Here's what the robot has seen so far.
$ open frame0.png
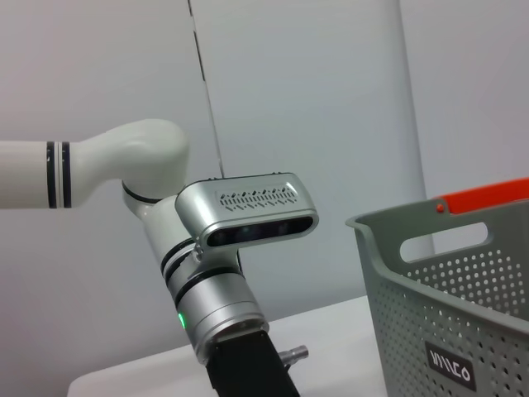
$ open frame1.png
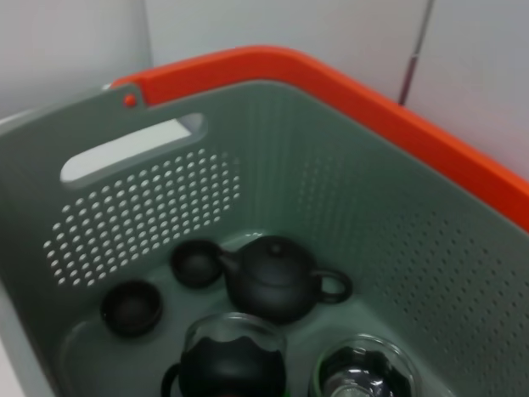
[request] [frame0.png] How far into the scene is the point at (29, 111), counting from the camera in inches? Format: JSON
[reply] {"value_in": 30.9}
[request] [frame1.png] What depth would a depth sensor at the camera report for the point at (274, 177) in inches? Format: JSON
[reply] {"value_in": 18.1}
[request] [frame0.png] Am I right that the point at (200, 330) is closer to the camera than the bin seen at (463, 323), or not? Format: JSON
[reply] {"value": false}
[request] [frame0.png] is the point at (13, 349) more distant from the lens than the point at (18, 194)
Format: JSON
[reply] {"value": true}
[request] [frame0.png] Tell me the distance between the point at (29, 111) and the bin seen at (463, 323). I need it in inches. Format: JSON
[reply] {"value_in": 27.8}
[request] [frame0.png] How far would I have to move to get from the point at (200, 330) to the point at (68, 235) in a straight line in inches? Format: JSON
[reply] {"value_in": 19.0}
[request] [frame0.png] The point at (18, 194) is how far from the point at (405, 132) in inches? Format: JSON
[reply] {"value_in": 26.2}
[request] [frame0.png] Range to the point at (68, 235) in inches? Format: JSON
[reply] {"value_in": 31.9}
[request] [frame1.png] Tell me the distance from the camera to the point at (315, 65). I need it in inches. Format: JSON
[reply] {"value_in": 14.9}
